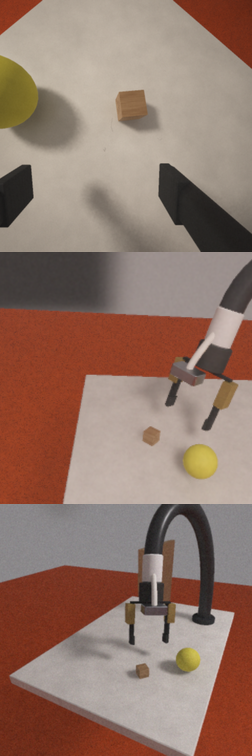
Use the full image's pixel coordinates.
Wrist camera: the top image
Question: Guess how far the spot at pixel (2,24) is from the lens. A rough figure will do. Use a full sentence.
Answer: Measured from the camera, the spot at pixel (2,24) is 95 cm away.

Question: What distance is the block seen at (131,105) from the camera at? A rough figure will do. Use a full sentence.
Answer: The range from the camera to the block seen at (131,105) is 14 cm.

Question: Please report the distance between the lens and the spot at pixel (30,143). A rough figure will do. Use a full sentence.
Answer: The distance between the lens and the spot at pixel (30,143) is 14 cm.

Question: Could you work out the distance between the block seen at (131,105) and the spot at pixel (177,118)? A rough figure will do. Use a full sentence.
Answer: The block seen at (131,105) and the spot at pixel (177,118) sit about 7 cm from each other.

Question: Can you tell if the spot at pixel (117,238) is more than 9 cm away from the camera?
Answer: Yes.

